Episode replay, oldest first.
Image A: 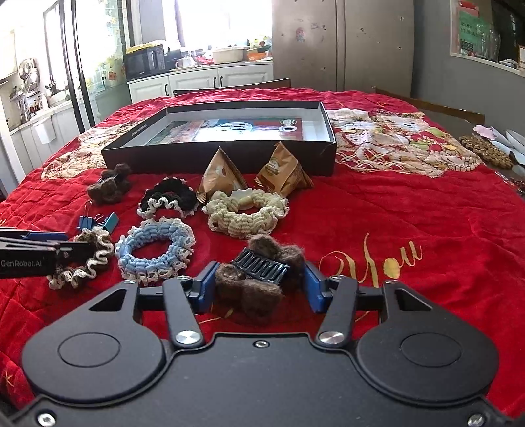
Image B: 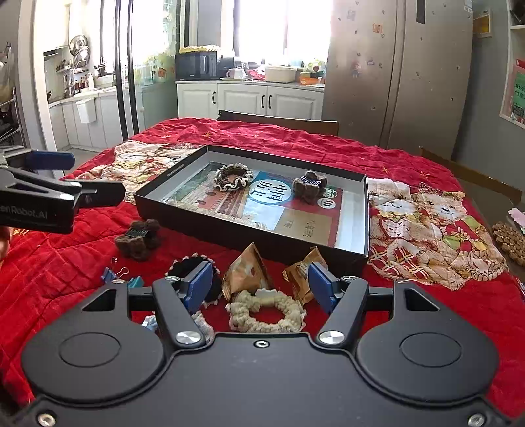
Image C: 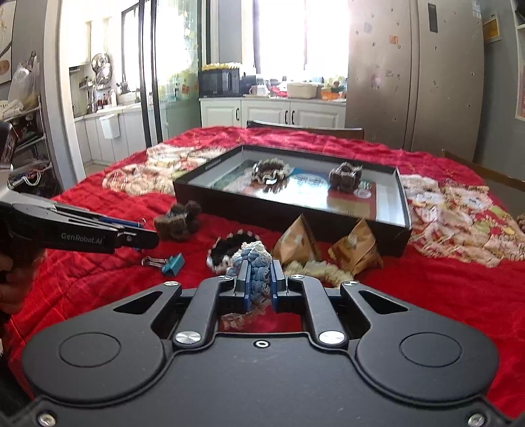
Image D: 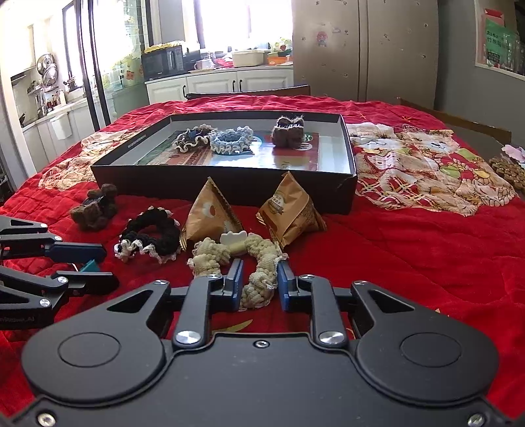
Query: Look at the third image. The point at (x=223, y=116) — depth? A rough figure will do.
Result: 212cm
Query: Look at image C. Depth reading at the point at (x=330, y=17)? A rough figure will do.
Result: 170cm
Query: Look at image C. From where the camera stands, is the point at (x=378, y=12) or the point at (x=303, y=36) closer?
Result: The point at (x=378, y=12)
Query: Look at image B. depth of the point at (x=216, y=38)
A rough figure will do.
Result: 199cm
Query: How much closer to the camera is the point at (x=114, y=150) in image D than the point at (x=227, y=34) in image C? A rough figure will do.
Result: 178cm
